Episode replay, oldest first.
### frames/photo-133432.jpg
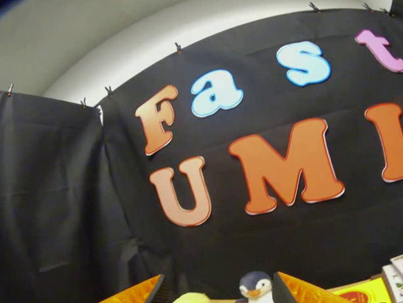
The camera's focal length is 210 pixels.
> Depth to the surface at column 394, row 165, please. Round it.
49 cm
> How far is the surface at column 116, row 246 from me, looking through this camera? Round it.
94 cm
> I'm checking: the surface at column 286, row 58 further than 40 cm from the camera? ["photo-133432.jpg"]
yep
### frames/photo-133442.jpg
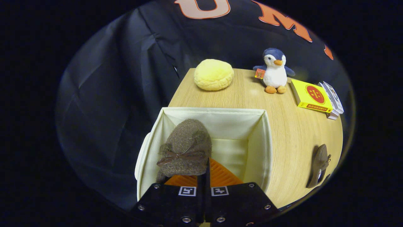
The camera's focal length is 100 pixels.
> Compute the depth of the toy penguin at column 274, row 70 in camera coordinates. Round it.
30 cm
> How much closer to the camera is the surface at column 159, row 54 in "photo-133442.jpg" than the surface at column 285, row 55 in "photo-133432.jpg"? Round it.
21 cm
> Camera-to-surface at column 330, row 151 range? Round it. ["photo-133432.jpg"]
62 cm
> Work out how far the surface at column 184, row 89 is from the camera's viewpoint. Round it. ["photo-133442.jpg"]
46 cm
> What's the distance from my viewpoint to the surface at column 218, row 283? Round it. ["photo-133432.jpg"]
79 cm
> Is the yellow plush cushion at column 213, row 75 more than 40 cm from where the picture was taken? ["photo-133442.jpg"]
nope
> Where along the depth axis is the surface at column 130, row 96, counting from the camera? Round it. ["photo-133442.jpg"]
52 cm
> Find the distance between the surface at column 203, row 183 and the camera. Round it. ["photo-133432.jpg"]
87 cm
